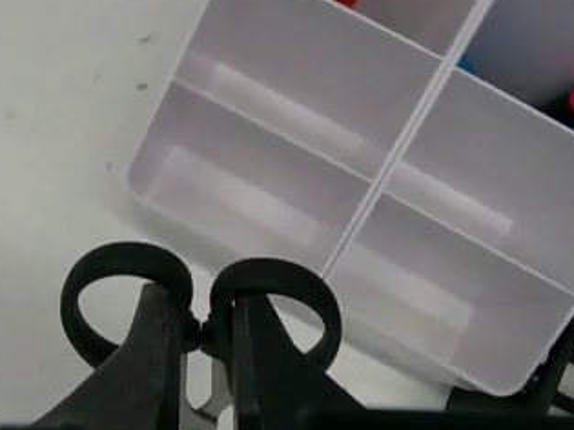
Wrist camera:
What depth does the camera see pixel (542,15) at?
The depth of pixel (542,15) is 302 millimeters.
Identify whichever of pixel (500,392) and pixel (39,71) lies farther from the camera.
Looking at pixel (500,392) and pixel (39,71), the one further back is pixel (39,71).
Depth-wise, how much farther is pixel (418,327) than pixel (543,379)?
The additional distance from the camera to pixel (418,327), beyond pixel (543,379), is 69 millimeters.
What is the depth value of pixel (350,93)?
The distance from the camera to pixel (350,93) is 341 millimeters.
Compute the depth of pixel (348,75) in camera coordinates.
The distance from the camera to pixel (348,75) is 325 millimeters.
